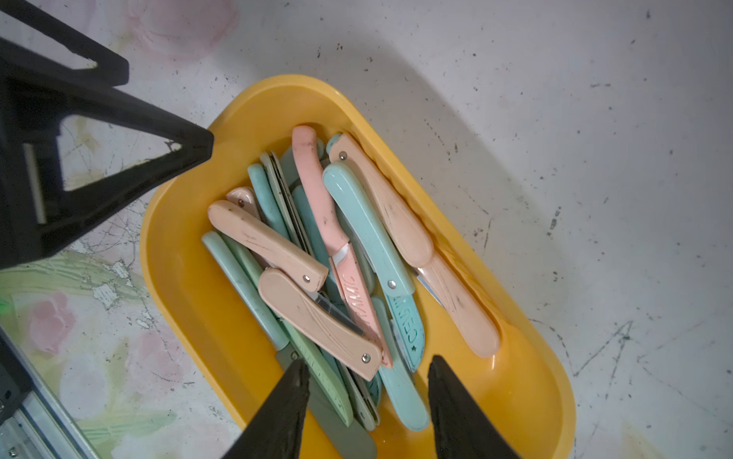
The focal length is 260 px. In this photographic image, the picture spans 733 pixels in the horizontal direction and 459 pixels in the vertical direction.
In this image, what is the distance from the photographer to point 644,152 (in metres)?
0.168

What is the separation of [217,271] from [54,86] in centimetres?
13.9

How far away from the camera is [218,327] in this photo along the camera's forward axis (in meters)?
0.177

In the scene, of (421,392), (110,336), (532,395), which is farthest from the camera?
(110,336)

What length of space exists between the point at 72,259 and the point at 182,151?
242 millimetres

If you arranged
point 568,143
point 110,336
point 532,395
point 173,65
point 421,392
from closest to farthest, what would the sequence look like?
point 532,395
point 568,143
point 421,392
point 173,65
point 110,336

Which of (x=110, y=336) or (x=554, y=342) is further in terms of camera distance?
(x=110, y=336)

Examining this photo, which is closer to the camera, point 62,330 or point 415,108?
point 415,108

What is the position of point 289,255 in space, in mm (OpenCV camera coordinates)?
(-51, 16, 174)

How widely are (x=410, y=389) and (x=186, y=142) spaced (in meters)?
0.200

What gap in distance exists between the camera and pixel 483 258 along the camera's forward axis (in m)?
0.190

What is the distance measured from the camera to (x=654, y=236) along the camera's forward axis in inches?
6.74

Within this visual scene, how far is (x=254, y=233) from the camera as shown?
17.8cm

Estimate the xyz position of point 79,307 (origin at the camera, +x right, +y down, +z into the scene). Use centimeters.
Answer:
(-28.6, 7.3, 25.9)

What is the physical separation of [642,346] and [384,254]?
18.1cm

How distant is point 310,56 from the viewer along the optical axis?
200 mm

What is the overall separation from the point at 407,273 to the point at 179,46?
0.844 feet

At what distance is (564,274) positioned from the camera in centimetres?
18.2

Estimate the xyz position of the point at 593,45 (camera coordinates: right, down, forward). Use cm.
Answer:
(14.6, -11.0, 16.8)

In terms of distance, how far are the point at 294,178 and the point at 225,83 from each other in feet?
0.326

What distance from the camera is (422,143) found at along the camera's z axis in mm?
191

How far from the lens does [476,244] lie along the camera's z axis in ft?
0.623
